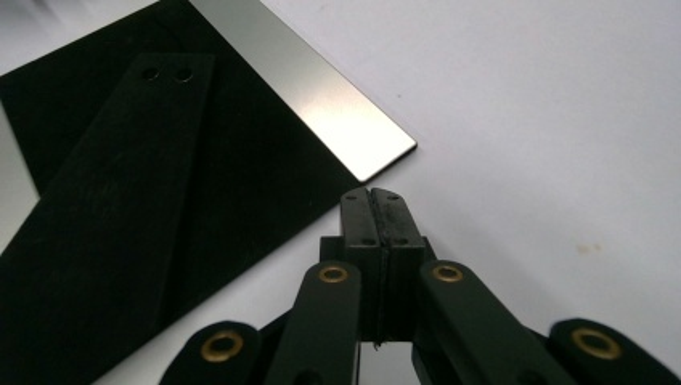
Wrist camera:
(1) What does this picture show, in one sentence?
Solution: A black gripper sits over a white surface beside a flat black object with silver metallic strips.
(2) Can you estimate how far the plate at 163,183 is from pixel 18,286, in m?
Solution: 0.059 meters.
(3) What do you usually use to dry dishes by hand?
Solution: A dish towel
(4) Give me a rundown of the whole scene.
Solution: A black two-jaw gripper with brass-coloured pivot rings reaches in from the bottom over a plain white surface. At the left is a flat black object with a long raised black bar that has two round holes or fasteners near its end. Silver metallic strips run along its edges, and the right side is mostly bare apart from a few faint marks.
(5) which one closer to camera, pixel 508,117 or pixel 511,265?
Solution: Pixel 511,265.
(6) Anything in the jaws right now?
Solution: No, the jaws look closed with nothing between them.
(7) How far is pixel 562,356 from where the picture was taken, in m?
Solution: 0.054 meters.
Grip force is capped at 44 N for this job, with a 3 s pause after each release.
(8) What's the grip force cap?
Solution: 44 N
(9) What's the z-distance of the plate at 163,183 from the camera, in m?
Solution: 0.137 meters.
